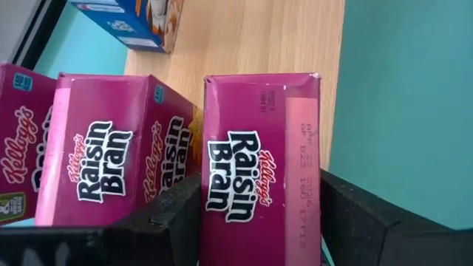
Which way should the camera pan to bring the blue cereal box located at column 140, row 21 to the middle of the frame: left or right?
left
If you kept only the pixel columns with index above width / 2, would the part of the blue cereal box located at column 140, row 21 still be visible?
no
